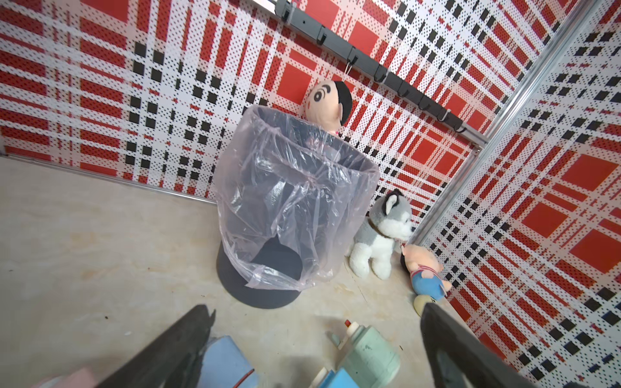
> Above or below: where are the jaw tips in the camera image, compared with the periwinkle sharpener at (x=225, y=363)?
Above.
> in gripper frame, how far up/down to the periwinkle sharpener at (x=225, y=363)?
16.5 cm down.
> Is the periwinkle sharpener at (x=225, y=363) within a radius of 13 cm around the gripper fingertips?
No.
